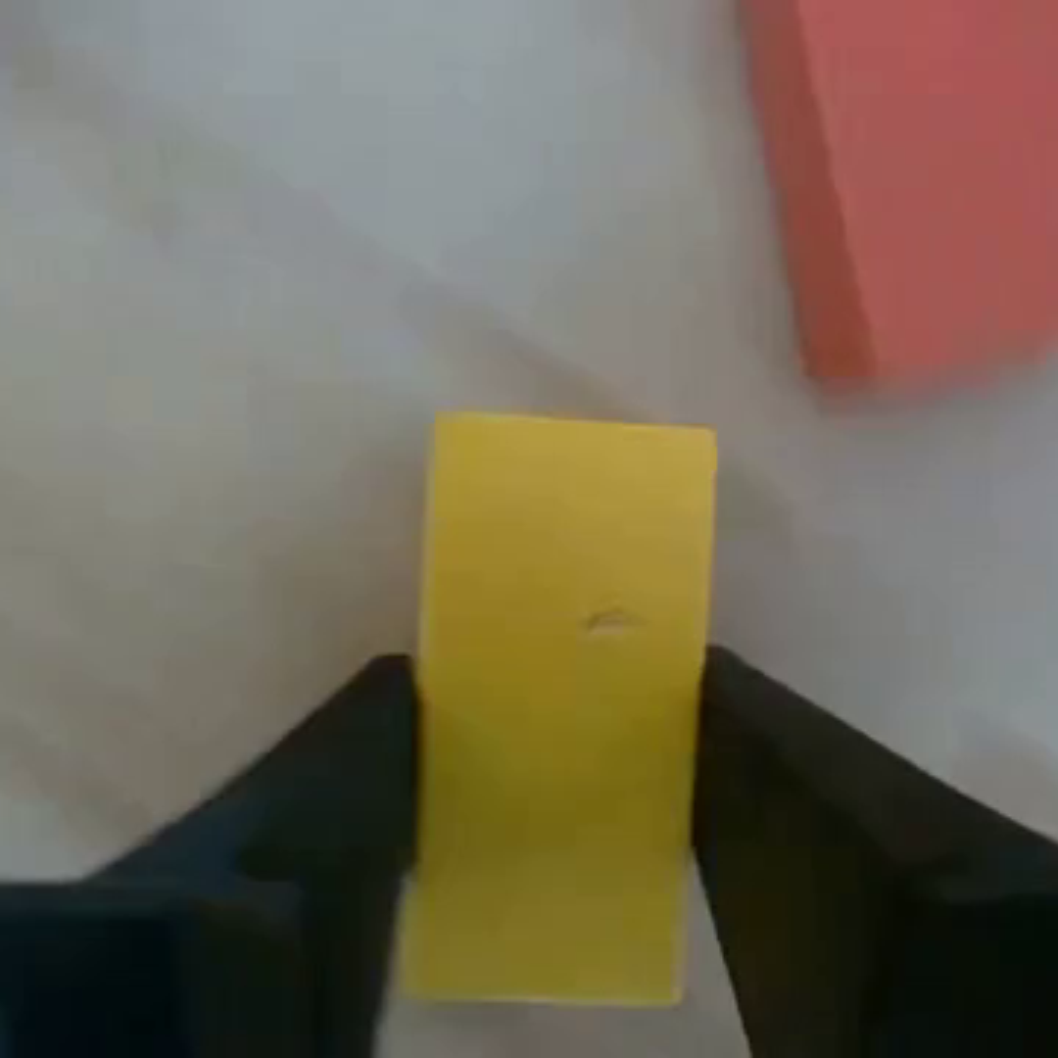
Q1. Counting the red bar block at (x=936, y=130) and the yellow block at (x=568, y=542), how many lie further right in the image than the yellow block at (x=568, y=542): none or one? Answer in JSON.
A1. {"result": "one"}

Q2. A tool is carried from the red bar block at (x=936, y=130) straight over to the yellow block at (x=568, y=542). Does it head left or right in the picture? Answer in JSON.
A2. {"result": "left"}

